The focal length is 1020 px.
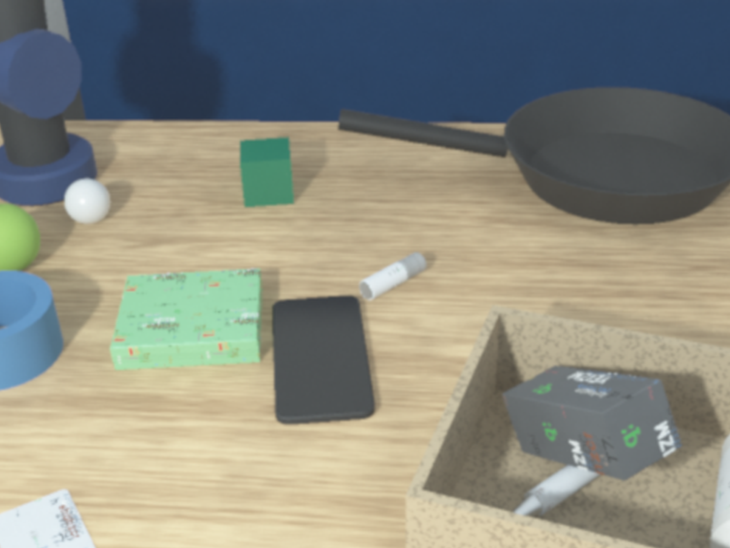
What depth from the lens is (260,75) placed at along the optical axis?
1.47 metres

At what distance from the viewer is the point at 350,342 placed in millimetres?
816

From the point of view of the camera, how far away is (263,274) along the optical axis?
3.009ft

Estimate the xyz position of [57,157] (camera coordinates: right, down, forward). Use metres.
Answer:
(-0.316, -0.120, 1.040)

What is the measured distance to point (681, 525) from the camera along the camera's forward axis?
65.6 centimetres

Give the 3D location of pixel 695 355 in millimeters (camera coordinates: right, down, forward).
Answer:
(223, 55, 695)

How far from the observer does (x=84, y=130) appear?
46.50 inches

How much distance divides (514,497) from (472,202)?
403 millimetres

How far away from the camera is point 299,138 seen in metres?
1.15

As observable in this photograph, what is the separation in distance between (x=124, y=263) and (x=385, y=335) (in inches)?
10.55

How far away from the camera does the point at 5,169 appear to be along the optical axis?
3.374ft

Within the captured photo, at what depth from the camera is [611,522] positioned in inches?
25.94

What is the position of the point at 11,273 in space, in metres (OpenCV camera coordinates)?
(-0.296, -0.001, 0.842)

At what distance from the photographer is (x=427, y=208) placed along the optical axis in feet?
3.31
